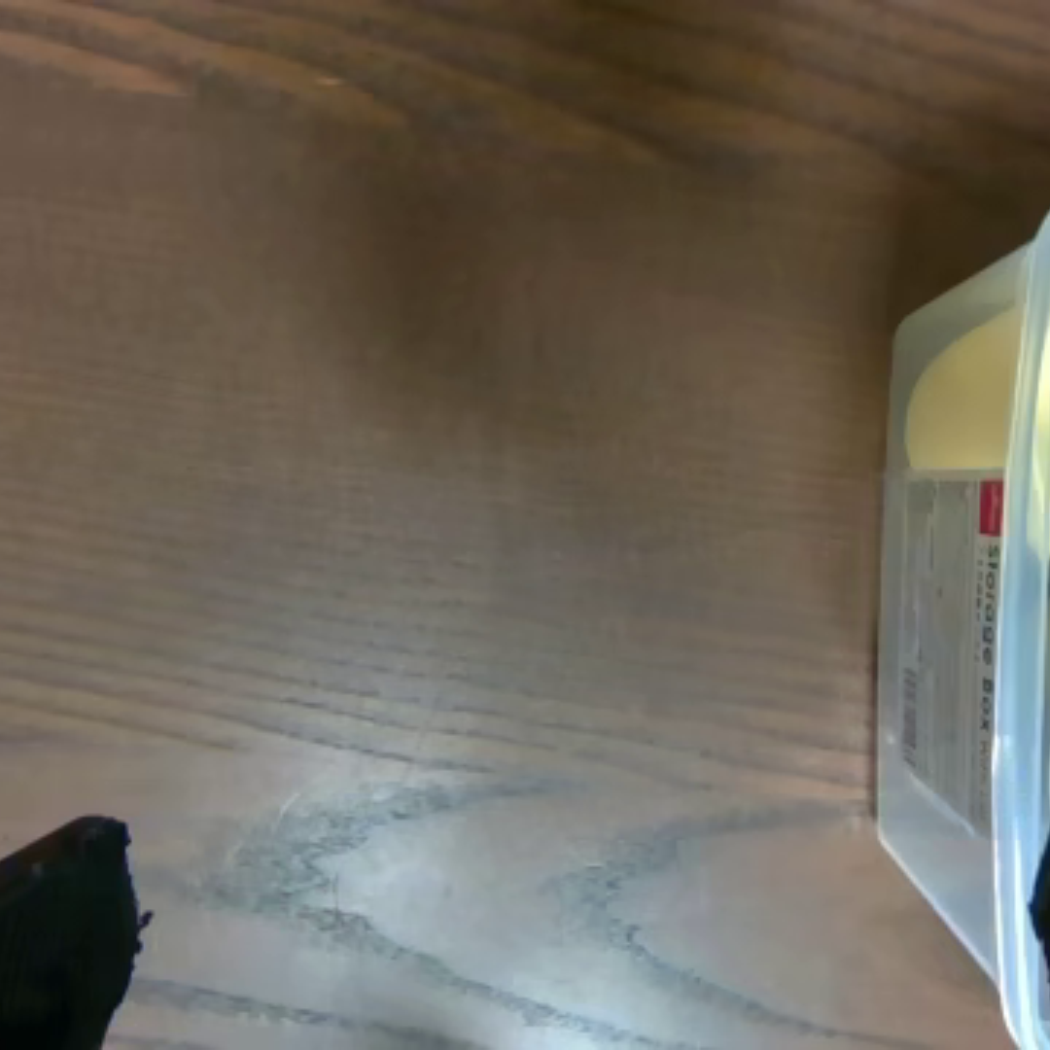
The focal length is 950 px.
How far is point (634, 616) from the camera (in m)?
0.28
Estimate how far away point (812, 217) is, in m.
0.28
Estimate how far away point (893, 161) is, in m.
0.28
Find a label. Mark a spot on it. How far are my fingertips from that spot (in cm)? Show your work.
Where the fingertips would meet: at (558, 863), depth ≈ 9.5 cm
Label: at (952, 500), depth ≈ 22.2 cm
Forward = object depth - fingertip depth = 22.2 - 9.5 = 12.7 cm
Right of the fingertips ≈ 9.1 cm
Down from the fingertips ≈ -4.0 cm
Total distance = √(forward² + right² + down²) = √(12.7² + 9.1² + (-4.0)²) = 16.1 cm
